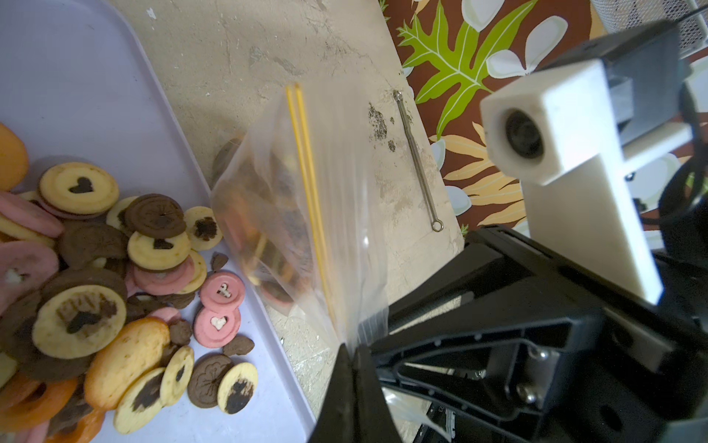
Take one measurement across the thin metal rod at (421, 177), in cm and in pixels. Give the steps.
True span ≈ 24.8 cm
Endpoints: (394, 91), (439, 231)
Span in pixels = √((439 - 394)² + (231 - 91)²) = 147 px
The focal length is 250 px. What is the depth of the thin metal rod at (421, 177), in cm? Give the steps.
Depth = focal length · true span / span in pixels = 250 · 24.8 / 147 = 42.2 cm
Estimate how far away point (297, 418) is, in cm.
21.0
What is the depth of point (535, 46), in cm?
40.7
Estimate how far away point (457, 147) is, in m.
0.535
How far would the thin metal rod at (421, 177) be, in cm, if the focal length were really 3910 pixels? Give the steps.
Depth = focal length · true span / span in pixels = 3910 · 24.8 / 147 = 659.6 cm
